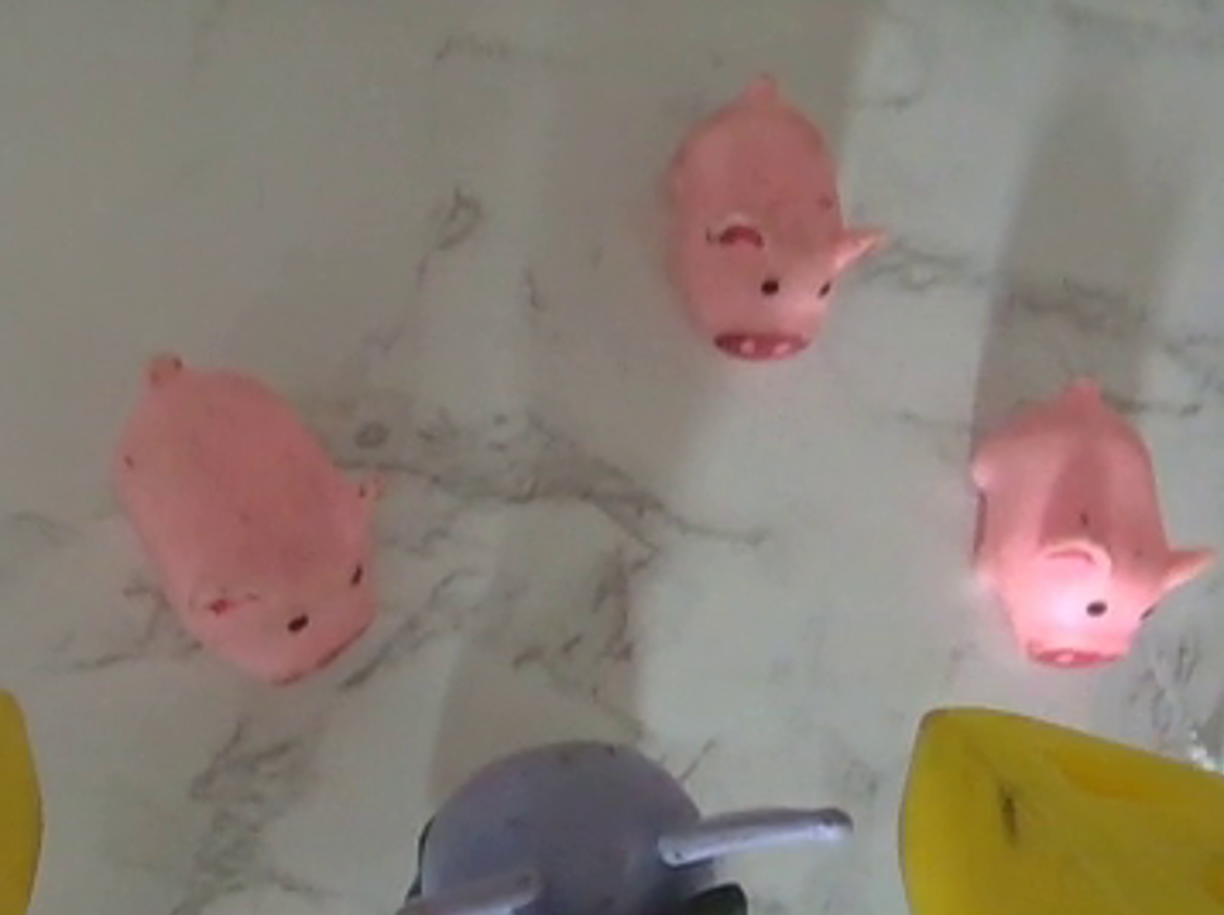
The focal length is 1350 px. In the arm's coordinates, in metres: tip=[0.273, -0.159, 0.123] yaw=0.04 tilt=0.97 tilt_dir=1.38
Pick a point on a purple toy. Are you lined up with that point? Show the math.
Purple toy: at (574, 885)
Where the gripper would land, going straight down: (234, 855)
Error right in the picture ≈ 0.032 m
Error up in the picture ≈ -0.004 m
Picture right, in the arm's axes = (cos(yaw), sin(yaw)) = (cos(0.04), sin(0.04)) = (0.999, 0.040)
Picture up, in the arm's axes = (-sin(yaw), cos(yaw)) = (-0.040, 0.999)
Move = error right * picture right + error up * picture up = 0.032 * (0.999, 0.040) + (-0.004) * (-0.040, 0.999) = (0.032, -0.003) m
Target = tip + move = (0.273, -0.159) + (0.032, -0.003) = (0.305, -0.162) m
Length of the move = sqrt(0.032^2 + (-0.003)^2) = 0.032 m
Lined up (within 0.02 m)? 0.032 >= 0.02, so no
